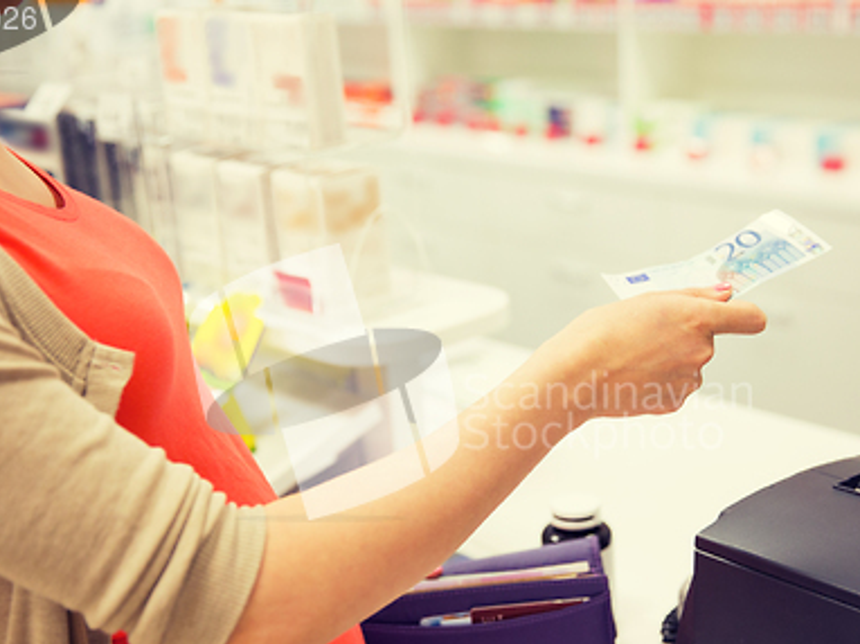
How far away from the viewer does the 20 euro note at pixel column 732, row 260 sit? 91 centimeters
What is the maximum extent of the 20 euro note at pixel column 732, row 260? 12 centimeters
